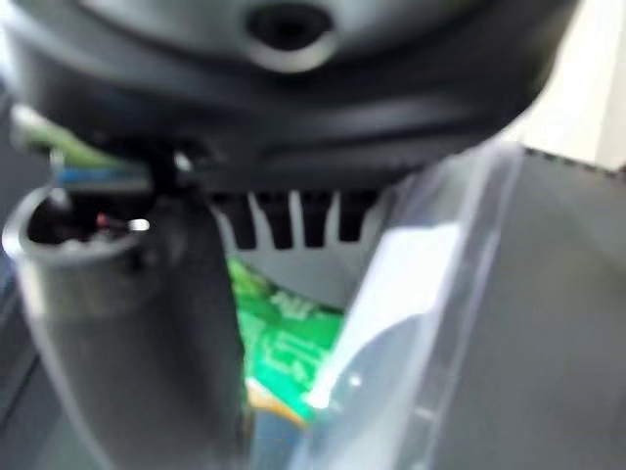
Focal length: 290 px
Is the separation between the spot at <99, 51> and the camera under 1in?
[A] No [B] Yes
A
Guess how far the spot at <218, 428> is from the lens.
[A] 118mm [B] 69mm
B
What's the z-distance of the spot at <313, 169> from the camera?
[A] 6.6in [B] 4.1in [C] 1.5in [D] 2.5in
D
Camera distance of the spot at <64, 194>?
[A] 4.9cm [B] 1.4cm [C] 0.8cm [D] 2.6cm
A
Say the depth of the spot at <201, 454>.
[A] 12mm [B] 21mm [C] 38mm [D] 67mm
D
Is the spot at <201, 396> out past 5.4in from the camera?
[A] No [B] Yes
A
